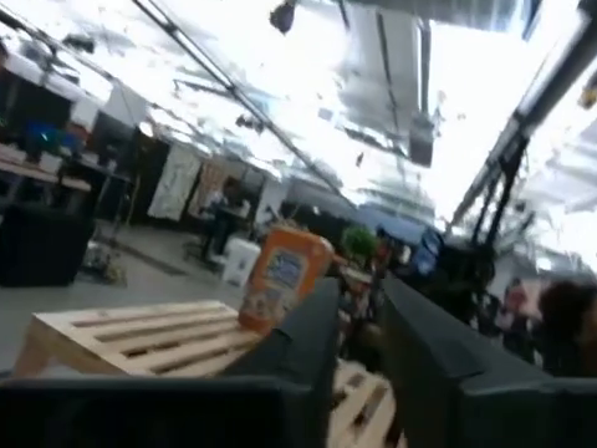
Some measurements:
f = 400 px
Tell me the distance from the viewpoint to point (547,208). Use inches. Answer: 167.1 in
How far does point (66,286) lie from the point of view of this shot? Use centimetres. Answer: 334.4 cm
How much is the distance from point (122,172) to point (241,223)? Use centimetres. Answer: 167.7 cm
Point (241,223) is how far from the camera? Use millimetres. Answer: 5427 mm
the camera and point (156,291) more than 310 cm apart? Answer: yes
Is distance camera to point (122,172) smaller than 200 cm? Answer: no
